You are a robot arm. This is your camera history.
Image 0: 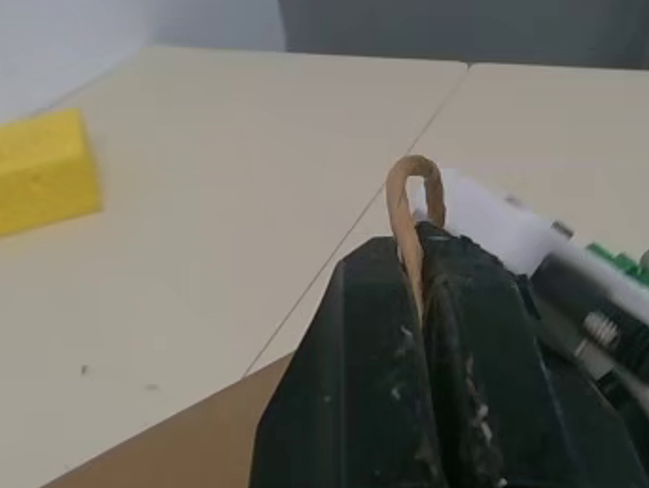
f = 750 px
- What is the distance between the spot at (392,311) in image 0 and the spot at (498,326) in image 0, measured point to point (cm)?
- 1.0 cm
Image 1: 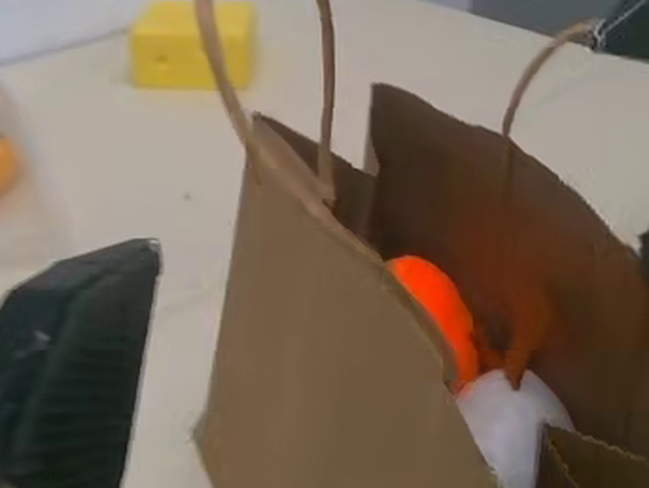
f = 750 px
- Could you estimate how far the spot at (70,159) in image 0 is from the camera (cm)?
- 56.5 cm
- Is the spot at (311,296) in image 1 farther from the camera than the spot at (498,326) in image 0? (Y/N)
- Y
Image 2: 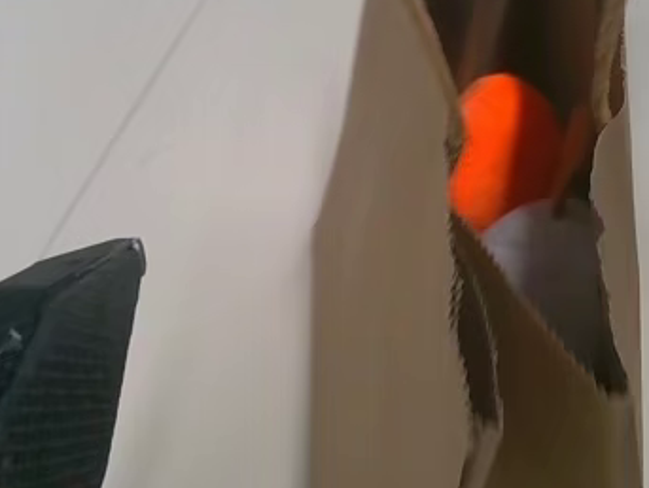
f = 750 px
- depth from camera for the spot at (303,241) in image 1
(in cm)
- 19.1 cm
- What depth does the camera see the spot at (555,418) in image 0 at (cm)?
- 6.0 cm
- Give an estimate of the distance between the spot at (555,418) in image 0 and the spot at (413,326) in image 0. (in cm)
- 1.6 cm
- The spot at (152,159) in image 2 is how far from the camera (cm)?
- 39.1 cm
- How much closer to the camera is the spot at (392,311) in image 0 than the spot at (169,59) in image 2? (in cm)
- 39.7 cm
